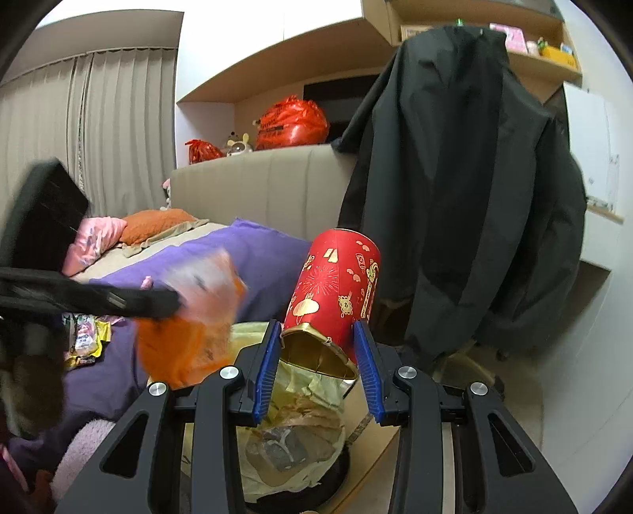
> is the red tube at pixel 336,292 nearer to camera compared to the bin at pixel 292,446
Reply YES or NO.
YES
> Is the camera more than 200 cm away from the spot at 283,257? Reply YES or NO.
NO
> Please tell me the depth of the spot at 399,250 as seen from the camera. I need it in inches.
21 in
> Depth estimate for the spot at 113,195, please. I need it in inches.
64 in
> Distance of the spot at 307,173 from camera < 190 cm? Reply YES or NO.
YES
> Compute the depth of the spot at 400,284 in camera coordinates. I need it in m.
0.55 m
